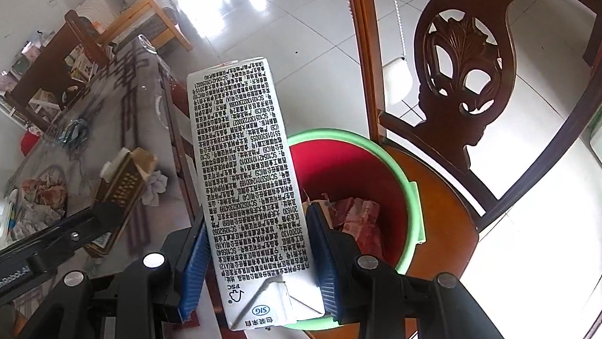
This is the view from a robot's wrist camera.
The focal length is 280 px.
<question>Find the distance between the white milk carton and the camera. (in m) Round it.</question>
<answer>0.10 meters.</answer>
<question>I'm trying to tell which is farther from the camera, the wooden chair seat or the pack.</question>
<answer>The wooden chair seat.</answer>
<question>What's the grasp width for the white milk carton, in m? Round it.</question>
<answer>0.04 meters.</answer>
